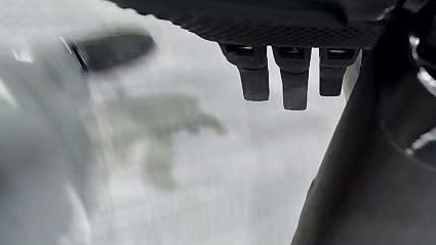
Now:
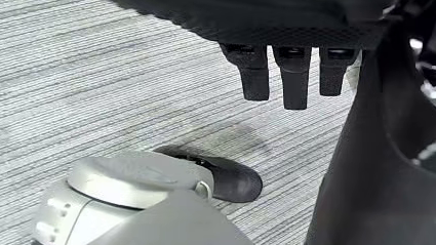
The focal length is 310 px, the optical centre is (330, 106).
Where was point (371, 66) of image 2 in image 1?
on the gripper
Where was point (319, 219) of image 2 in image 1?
on the gripper
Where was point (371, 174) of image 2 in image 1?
on the gripper
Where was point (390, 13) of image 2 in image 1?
on the gripper
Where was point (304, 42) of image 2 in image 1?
on the gripper
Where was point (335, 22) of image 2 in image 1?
on the gripper
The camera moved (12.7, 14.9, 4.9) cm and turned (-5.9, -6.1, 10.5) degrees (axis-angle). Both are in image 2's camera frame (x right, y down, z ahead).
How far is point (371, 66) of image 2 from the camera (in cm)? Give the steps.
Match in image 1: it moves with the camera, so can't triangulate
Depth: about 7.9 cm
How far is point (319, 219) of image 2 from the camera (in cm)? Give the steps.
Match in image 1: it moves with the camera, so can't triangulate
Depth: about 9.8 cm
